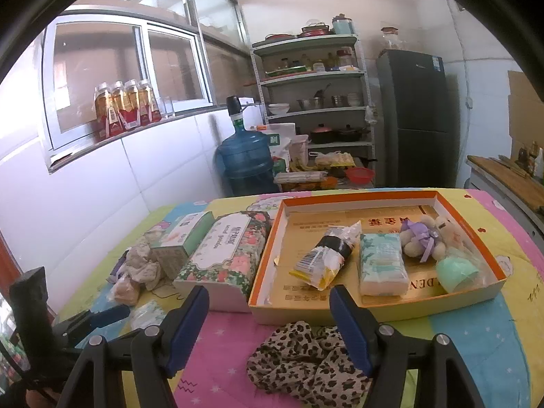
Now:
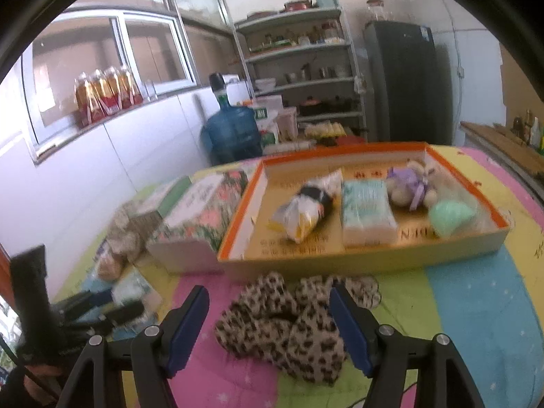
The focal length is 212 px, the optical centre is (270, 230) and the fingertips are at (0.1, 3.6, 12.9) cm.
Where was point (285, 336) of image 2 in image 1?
[311, 376]
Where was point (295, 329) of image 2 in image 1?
[320, 370]
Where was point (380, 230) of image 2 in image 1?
[394, 284]
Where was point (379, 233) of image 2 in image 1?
[393, 287]
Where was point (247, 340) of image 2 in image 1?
[278, 379]
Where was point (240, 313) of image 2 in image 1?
[270, 355]
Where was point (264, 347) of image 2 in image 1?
[293, 385]
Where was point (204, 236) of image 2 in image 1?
[236, 283]
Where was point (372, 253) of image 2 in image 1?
[386, 306]
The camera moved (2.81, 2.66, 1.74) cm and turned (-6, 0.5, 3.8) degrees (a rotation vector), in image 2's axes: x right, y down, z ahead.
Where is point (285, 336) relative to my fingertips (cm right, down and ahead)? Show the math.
Match in image 1: (311, 376)
Lens distortion: too large to triangulate
Depth by eye: about 12.8 cm
Right of the camera: about 1.0 cm
Down from the camera: about 7.0 cm
Offset = (right, down, depth) - fingertips = (1.0, 7.0, 12.8) - (0.1, 3.6, 12.9) = (0.9, 3.4, -0.1) cm
Would the fingertips close on that exact spot? no
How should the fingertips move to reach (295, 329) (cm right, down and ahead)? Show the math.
Match in image 1: (320, 370)
Lens distortion: too large to triangulate
Depth by eye: about 12.9 cm
Right of the camera: about 1.7 cm
Down from the camera: about 6.5 cm
Offset = (right, down, depth) - fingertips = (1.7, 6.5, 12.9) - (0.1, 3.6, 12.9) = (1.6, 2.9, 0.0) cm
Would the fingertips close on that exact spot? no
